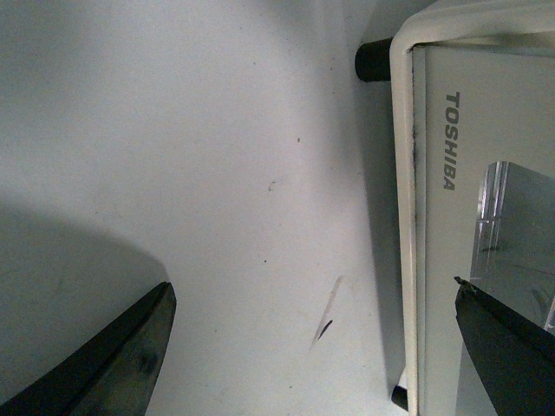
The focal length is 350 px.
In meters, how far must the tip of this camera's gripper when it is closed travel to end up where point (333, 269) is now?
0.08

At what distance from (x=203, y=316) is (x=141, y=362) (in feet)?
0.11

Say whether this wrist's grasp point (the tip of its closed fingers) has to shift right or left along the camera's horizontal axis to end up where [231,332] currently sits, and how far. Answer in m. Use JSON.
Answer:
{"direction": "left", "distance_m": 0.026}

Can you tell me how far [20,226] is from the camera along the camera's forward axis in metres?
0.07

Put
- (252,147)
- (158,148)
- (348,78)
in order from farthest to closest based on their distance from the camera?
(348,78) > (252,147) > (158,148)

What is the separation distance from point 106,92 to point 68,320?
53 mm

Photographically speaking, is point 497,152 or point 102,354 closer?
point 102,354

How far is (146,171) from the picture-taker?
0.09m

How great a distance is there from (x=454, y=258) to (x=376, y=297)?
0.293 feet

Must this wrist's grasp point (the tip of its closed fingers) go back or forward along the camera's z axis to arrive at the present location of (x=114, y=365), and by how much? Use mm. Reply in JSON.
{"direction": "back", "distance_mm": 32}

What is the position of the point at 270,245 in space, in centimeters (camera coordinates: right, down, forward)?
(-0.2, 1.3, 13.5)

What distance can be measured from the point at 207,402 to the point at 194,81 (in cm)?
10.7

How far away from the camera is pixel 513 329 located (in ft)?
0.26

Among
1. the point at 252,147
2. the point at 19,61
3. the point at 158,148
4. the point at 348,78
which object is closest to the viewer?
the point at 19,61

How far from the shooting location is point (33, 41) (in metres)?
0.07

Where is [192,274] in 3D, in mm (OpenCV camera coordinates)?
(-26, 19, 106)

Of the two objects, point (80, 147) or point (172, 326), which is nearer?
point (80, 147)

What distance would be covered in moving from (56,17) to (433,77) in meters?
0.12

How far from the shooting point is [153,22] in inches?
3.26

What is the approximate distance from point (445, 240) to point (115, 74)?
15.1 cm

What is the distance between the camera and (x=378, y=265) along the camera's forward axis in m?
0.24

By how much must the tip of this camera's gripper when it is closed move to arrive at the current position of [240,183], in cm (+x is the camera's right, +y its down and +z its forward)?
(-2.1, -3.1, 1.4)

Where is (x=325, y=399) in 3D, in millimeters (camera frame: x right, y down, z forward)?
(29, 113, 208)

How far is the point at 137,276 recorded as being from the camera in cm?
9.2

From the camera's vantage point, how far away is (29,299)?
73mm

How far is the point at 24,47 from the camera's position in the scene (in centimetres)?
6.5
